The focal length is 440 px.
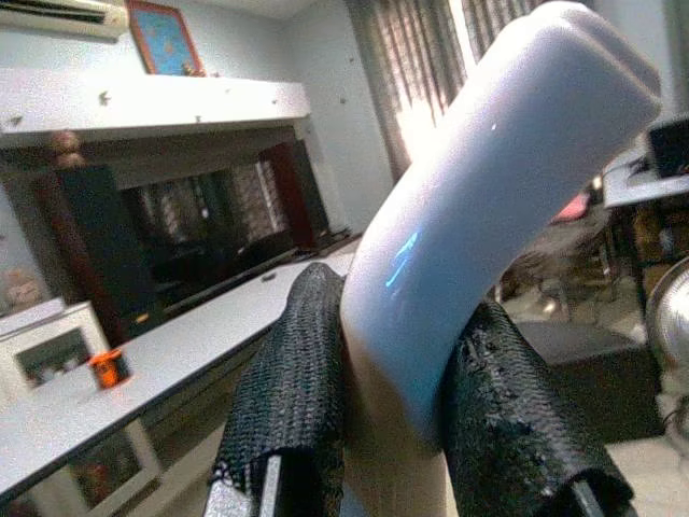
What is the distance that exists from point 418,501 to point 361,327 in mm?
38

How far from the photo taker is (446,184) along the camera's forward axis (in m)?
0.067

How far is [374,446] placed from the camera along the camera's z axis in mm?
75

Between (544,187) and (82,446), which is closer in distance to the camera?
(544,187)

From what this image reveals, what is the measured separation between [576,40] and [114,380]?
1214mm

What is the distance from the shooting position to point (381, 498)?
0.080 meters

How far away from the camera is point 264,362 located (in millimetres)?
64

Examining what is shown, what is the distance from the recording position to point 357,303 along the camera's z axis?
0.072 m

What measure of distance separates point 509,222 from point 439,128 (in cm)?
1.9

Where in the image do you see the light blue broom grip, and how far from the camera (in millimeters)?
(484, 206), 65 millimeters

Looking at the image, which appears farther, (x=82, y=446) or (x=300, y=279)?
(x=82, y=446)

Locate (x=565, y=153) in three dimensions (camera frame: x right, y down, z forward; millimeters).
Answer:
(33, -15, 65)

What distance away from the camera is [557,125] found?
0.064 metres

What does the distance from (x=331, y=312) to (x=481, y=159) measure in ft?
0.114

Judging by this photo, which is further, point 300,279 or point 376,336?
point 300,279

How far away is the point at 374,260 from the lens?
0.235 ft

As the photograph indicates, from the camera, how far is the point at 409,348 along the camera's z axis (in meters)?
0.069

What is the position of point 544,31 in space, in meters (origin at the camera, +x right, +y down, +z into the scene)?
(0.029, -0.033, 0.064)
